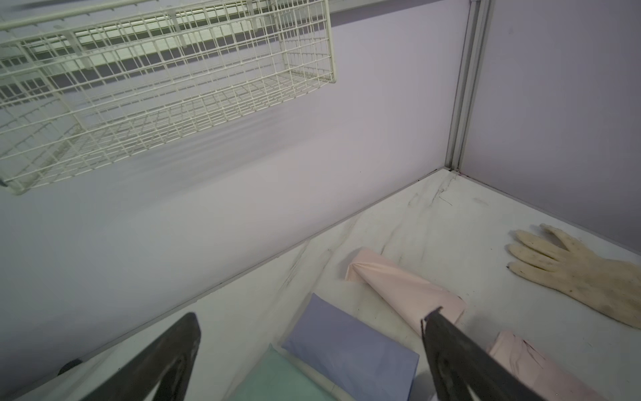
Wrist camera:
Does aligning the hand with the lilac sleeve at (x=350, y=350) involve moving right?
Yes
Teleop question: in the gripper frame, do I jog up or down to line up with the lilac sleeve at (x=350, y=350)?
Down
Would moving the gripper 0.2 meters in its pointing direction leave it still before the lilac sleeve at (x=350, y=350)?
No
